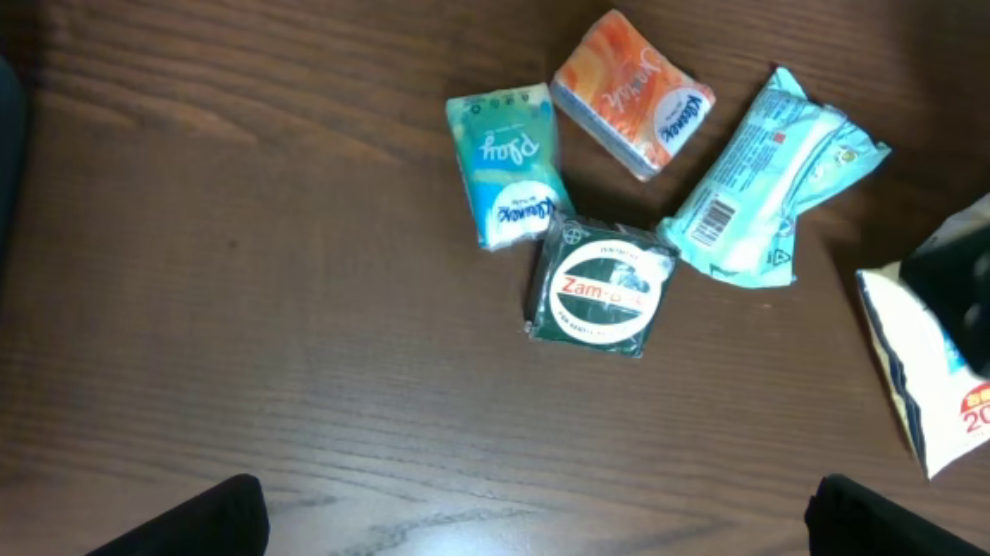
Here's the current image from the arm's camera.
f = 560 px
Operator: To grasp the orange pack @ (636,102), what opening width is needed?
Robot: 7.2 cm
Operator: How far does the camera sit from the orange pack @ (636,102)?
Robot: 28.3 cm
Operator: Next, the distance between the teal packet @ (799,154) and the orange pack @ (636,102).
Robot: 9.0 cm
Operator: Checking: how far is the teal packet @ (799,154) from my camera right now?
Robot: 29.0 cm
